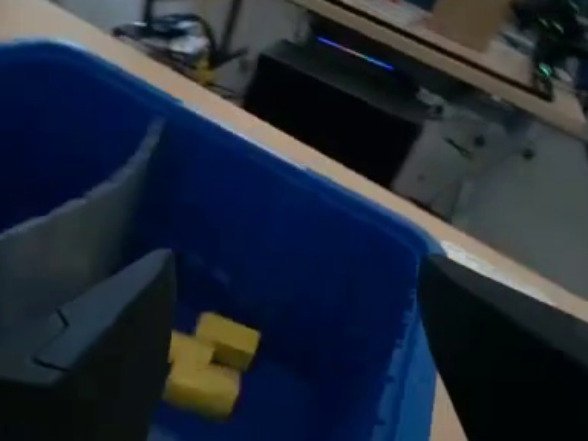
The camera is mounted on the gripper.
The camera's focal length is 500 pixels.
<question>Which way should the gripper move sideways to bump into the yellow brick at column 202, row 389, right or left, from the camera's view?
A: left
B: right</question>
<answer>A</answer>
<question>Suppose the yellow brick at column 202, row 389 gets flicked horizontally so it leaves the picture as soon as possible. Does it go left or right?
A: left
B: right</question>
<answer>A</answer>
